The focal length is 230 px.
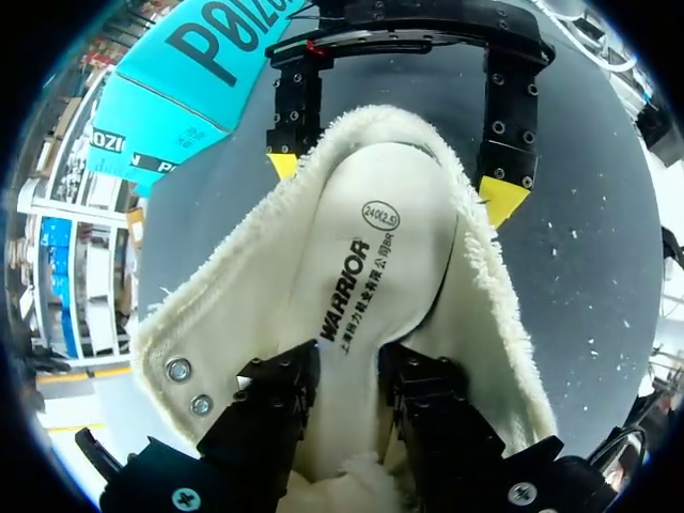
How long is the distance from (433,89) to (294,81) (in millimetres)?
95

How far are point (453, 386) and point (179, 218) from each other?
29.8 cm

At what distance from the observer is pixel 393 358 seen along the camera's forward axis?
0.278ft

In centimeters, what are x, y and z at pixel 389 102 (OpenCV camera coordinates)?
(2.8, -10.8, 12.3)

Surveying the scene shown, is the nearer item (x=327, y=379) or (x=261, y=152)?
(x=327, y=379)

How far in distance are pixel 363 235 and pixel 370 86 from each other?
123 millimetres

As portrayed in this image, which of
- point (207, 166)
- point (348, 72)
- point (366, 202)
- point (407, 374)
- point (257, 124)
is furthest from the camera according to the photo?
point (207, 166)

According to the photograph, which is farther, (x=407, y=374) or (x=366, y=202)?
(x=366, y=202)

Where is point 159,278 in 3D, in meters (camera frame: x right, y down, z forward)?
(-0.259, 0.022, 0.230)

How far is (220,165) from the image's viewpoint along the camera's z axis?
0.184m

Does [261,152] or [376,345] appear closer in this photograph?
[376,345]

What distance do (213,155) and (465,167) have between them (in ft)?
0.777

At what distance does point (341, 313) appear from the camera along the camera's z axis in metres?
0.102

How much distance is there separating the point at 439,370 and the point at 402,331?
27 millimetres

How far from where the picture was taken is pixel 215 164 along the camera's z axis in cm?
18.8

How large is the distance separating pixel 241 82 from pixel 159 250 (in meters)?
0.239

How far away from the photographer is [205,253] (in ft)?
0.597

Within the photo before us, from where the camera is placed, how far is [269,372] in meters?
0.074

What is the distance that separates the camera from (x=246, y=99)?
17.5 cm

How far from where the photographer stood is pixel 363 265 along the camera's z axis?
0.322 feet

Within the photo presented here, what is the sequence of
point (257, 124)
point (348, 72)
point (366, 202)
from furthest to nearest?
point (257, 124)
point (348, 72)
point (366, 202)

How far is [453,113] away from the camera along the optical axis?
0.107 metres

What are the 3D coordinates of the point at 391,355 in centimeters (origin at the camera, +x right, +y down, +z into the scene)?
(1.8, 3.8, 8.7)
